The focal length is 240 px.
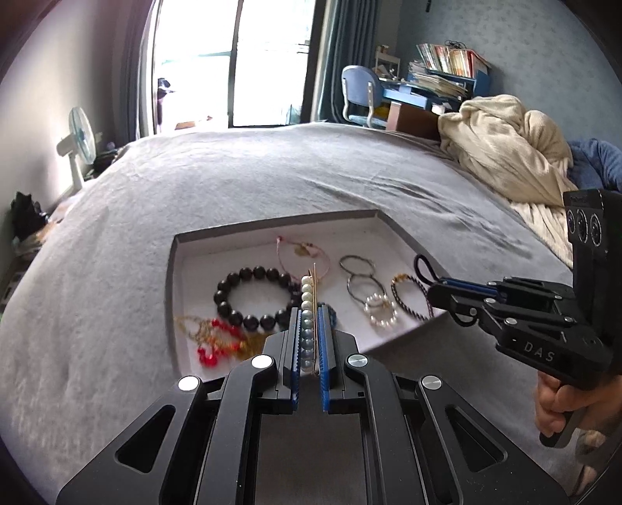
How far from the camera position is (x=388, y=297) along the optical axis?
10.41 inches

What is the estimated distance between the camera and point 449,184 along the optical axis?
0.695 metres

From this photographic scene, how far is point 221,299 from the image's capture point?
0.217m

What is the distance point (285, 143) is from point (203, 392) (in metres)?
0.771

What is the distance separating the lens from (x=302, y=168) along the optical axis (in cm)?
55.1

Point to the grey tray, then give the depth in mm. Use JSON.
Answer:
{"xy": [272, 223], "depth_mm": 295}

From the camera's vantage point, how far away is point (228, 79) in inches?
72.78

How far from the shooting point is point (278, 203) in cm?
40.1

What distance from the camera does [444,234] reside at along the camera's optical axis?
15.53 inches

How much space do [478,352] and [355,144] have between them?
2.628ft

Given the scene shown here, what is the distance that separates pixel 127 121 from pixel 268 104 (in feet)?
4.873

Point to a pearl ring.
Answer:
(381,313)

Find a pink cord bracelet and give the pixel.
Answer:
[303,253]

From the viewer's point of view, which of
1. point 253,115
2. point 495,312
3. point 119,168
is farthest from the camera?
point 253,115

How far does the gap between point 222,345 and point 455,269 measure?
328mm

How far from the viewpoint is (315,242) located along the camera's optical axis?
324 millimetres

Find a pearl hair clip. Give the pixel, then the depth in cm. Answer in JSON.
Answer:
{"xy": [307, 299], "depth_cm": 12.9}

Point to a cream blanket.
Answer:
(513, 148)

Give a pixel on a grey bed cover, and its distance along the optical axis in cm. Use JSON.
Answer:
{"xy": [272, 175], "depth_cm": 49.1}

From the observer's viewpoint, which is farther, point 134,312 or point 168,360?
point 134,312

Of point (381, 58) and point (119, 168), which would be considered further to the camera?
point (381, 58)

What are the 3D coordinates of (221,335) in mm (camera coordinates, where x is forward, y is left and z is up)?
(192, 79, -69)

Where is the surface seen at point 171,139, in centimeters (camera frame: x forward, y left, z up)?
(66.9, 49.5, 41.7)
